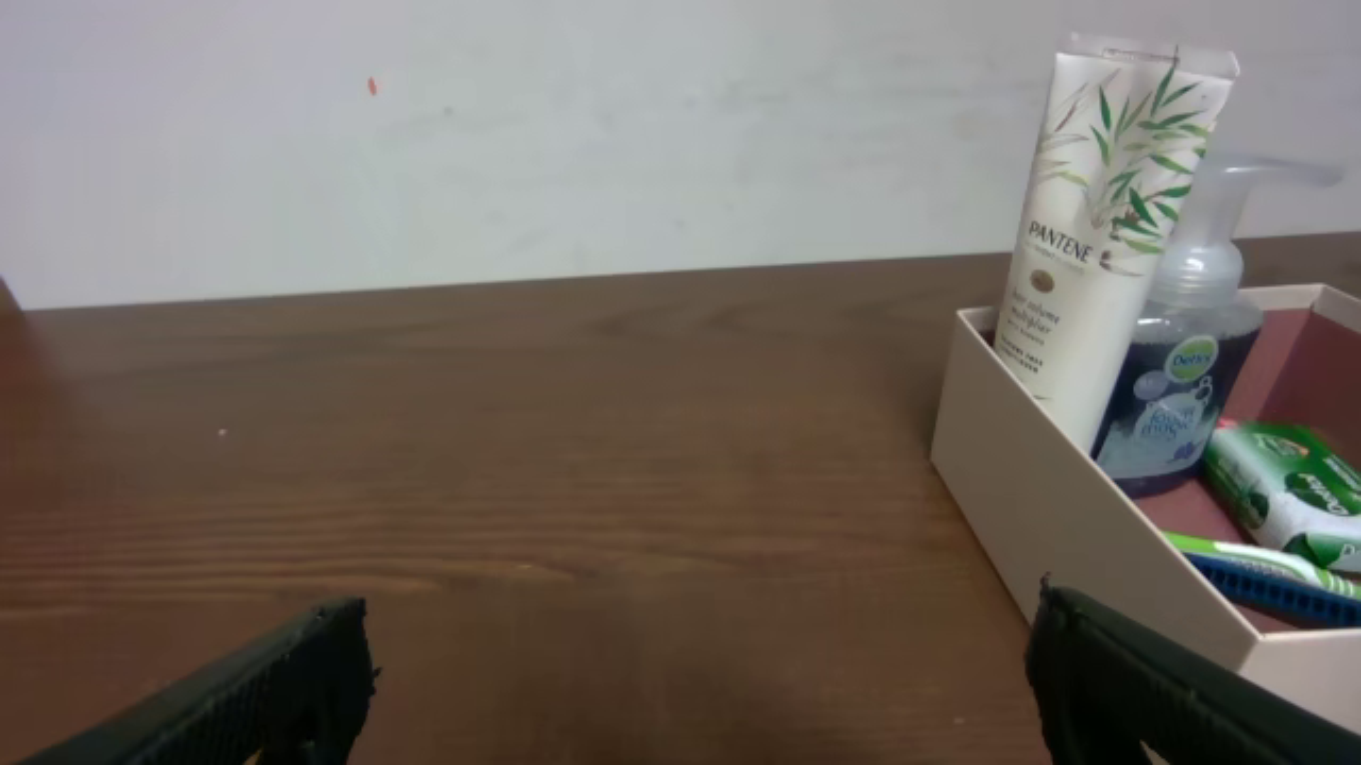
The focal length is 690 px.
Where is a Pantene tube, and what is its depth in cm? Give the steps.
Pixel: (1136, 94)
Edges: (1023, 381), (1154, 45)
Size in the image = √((1154 - 1023)² + (381 - 45)²) = 361 px
Physical size ≈ 12.8 cm
Distance from the camera = focal length × physical size / size in the image = 690 × 12.8 / 361 = 24.5 cm
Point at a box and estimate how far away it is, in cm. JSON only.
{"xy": [1060, 528], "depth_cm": 25.2}
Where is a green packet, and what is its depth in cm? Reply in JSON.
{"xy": [1279, 477], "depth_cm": 30.8}
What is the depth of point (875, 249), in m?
0.61
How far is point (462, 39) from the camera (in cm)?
50.2
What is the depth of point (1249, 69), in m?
0.55
